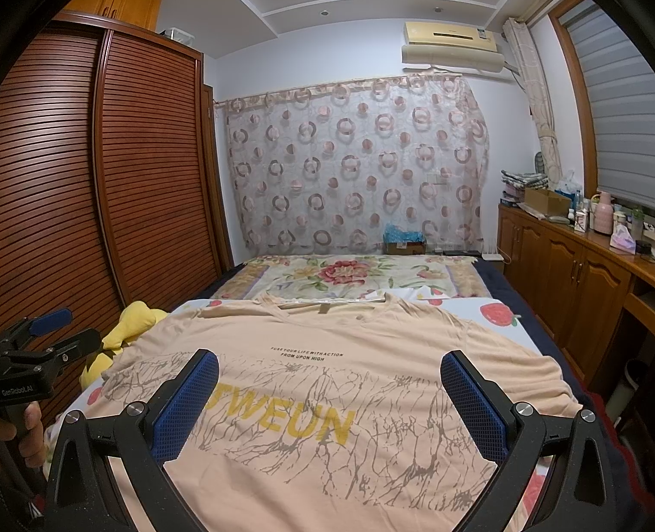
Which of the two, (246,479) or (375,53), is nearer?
(246,479)

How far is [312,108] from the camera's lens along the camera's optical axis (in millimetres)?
1820

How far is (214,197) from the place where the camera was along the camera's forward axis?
1.340 metres

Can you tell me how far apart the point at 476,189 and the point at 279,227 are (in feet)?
5.298

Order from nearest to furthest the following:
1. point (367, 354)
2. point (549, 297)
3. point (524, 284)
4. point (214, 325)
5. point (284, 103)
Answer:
point (367, 354)
point (214, 325)
point (549, 297)
point (524, 284)
point (284, 103)

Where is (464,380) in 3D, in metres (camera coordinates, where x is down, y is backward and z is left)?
(0.042, -0.084, -0.051)

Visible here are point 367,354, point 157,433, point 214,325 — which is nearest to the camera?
point 157,433

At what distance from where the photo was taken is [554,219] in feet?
3.690

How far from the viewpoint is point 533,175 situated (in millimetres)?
1433

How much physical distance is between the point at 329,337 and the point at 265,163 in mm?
1956

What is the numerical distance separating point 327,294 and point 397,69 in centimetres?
176.6

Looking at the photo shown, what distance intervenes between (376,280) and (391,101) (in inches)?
55.94

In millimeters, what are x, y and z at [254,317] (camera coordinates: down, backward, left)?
(92, -472, 133)

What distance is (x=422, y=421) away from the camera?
22.9 cm

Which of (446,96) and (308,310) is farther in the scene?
(446,96)

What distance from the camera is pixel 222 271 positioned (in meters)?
1.423

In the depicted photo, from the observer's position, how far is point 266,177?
6.816 feet

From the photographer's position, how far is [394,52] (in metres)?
1.532

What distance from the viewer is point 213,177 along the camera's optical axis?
1.314 m

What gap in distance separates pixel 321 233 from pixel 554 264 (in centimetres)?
170.4

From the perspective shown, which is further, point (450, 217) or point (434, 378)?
point (450, 217)

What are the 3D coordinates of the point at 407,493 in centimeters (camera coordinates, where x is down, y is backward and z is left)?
(18.8, -15.5, -6.6)

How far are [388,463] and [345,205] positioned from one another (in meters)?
1.975
